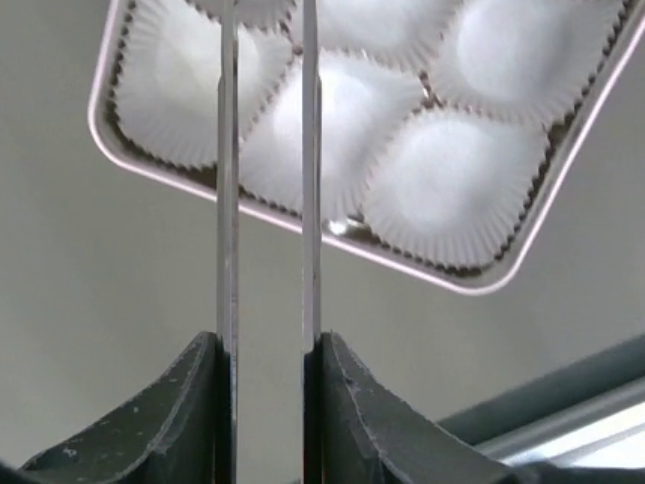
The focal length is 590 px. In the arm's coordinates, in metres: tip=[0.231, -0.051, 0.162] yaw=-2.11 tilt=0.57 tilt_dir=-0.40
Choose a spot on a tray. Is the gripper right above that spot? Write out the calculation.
Tray: at (351, 235)
Where the gripper would land: (295, 234)
Gap right in the image ≈ 0.024 m
Gap up in the image ≈ -0.002 m
Image right, in the arm's axes = (cos(yaw), sin(yaw)) = (cos(-2.11), sin(-2.11)) = (-0.513, -0.858)
Image up, in the arm's axes = (-sin(yaw), cos(yaw)) = (0.858, -0.513)
Move = gap right × image right + gap up × image up = 0.024 × (-0.513, -0.858) + (-0.002) × (0.858, -0.513) = (-0.014, -0.020) m
Target = tip + move = (0.231, -0.051) + (-0.014, -0.020) = (0.217, -0.071) m
Distance to move = √((-0.014)² + (-0.020)²) = 0.024 m
Lined up (within 0.02 m)? 0.024 ≥ 0.02, so no
